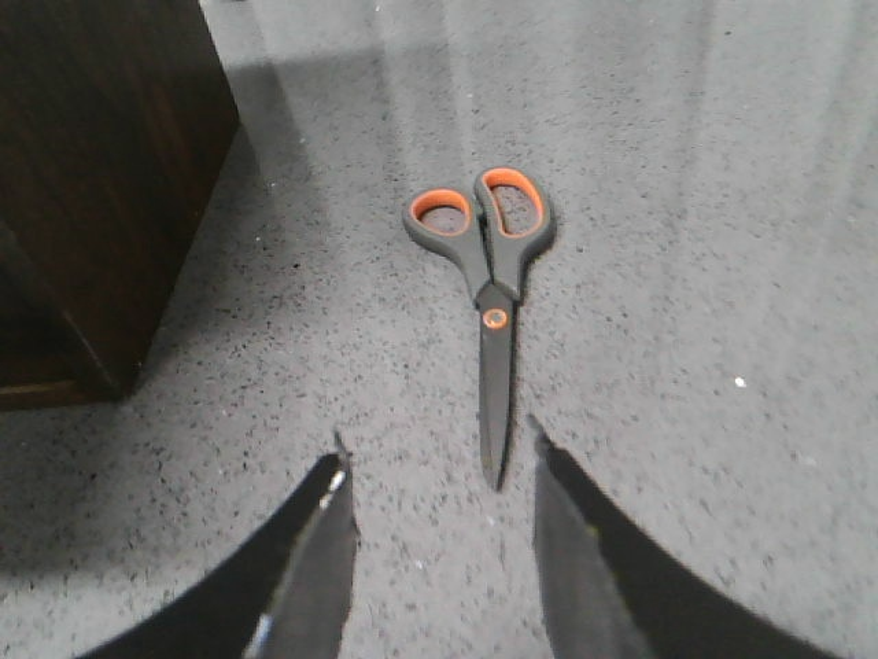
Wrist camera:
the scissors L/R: Right
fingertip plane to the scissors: 22.5 cm
